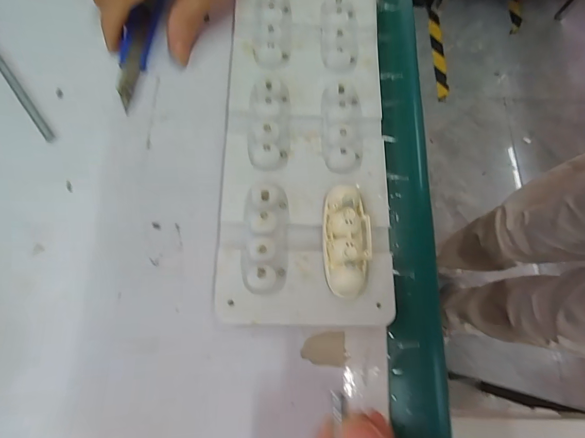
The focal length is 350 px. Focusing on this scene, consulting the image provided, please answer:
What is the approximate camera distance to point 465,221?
1103 millimetres

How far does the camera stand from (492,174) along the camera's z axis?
118.0 centimetres

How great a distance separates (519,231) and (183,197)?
717 millimetres

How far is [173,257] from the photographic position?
212mm

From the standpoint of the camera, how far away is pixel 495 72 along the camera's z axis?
131.9 cm

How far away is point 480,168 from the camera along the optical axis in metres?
1.188

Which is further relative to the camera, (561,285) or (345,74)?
(561,285)

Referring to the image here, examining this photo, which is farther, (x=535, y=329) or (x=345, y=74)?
(x=535, y=329)

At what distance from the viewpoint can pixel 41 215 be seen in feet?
0.696

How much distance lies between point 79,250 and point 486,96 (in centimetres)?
145.2

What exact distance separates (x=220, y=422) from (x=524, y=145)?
139.7cm

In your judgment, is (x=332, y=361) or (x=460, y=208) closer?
(x=332, y=361)

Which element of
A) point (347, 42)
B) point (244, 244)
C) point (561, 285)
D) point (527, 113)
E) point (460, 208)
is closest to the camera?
point (244, 244)

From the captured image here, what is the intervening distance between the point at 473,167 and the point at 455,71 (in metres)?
0.384

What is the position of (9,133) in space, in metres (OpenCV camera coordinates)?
(-0.184, -0.055, 0.226)

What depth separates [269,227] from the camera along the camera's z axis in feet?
0.646

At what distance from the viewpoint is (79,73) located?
0.793 feet

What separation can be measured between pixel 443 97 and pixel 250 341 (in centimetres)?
129.2

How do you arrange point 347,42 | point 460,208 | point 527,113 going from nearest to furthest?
point 347,42 → point 460,208 → point 527,113

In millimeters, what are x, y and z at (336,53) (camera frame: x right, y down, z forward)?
(29, -109, 229)

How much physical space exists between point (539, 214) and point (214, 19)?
2.232ft

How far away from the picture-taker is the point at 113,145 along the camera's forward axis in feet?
0.747

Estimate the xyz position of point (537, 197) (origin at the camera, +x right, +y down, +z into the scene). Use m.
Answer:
(0.475, -0.041, 0.673)
